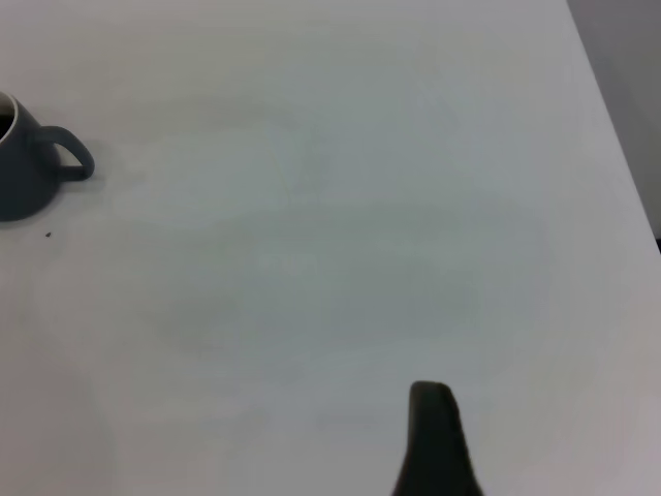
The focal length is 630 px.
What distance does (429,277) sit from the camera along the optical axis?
1.765 ft

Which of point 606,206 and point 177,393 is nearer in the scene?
point 177,393

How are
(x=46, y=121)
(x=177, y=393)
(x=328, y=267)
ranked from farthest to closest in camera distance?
1. (x=46, y=121)
2. (x=328, y=267)
3. (x=177, y=393)

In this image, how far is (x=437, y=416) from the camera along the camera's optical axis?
114 millimetres

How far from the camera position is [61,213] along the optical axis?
0.568 m

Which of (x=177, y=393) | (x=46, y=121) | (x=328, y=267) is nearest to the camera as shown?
(x=177, y=393)

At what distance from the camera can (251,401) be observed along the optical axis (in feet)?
1.584

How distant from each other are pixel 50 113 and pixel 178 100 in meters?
0.125

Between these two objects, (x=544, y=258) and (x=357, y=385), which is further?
(x=544, y=258)

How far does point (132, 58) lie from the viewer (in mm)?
664

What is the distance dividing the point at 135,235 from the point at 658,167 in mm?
770

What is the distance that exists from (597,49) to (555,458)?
21.73 inches

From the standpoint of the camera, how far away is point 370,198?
1.899 ft

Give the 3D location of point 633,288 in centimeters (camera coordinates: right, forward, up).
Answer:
(26.0, 53.5, -3.0)

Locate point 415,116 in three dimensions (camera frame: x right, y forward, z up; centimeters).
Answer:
(9.1, 62.9, 13.7)

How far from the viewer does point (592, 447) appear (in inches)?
18.44

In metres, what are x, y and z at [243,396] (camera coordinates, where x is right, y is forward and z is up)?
(-0.063, 0.485, -0.110)

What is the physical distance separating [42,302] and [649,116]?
2.605 ft

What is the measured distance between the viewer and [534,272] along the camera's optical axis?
1.778ft

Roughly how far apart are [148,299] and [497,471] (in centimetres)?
30.5

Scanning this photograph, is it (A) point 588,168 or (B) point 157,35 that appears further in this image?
(B) point 157,35

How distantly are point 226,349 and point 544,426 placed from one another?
251 mm

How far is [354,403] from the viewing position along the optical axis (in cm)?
48.2
